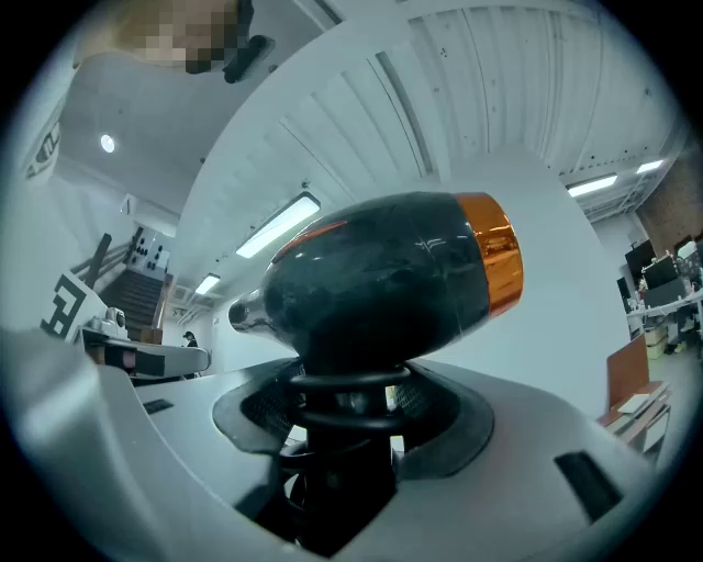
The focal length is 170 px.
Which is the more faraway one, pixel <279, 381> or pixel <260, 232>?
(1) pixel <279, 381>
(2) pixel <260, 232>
2

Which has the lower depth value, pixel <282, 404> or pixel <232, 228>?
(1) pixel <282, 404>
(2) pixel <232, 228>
1

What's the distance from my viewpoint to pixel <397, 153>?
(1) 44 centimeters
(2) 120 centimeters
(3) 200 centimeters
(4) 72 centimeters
2

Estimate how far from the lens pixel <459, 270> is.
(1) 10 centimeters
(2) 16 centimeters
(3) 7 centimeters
3

